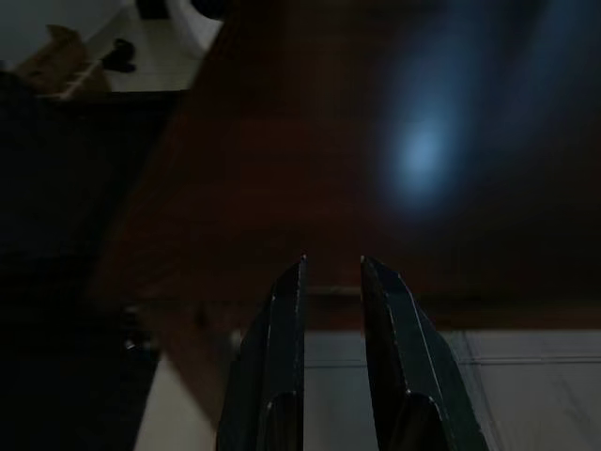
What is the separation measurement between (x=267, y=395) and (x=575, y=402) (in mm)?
1031

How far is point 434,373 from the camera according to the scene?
0.231ft

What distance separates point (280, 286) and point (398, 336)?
32 mm

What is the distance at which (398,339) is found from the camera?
0.076 metres

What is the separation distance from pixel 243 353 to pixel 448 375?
4.0 centimetres

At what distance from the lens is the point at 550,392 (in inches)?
33.12

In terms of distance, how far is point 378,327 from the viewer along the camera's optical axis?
82mm

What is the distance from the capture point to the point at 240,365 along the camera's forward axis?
2.97 inches

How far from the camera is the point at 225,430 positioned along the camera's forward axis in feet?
0.228

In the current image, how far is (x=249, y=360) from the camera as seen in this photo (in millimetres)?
75

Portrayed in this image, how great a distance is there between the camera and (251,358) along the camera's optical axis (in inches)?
2.98

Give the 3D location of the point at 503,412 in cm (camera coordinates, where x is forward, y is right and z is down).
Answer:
(81.0, 42.5, 39.9)

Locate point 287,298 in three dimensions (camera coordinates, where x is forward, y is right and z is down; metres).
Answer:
(0.089, -0.004, 0.017)

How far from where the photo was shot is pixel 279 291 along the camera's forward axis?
0.092m

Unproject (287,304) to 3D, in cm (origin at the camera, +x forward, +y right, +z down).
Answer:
(8.7, -0.3, 1.8)
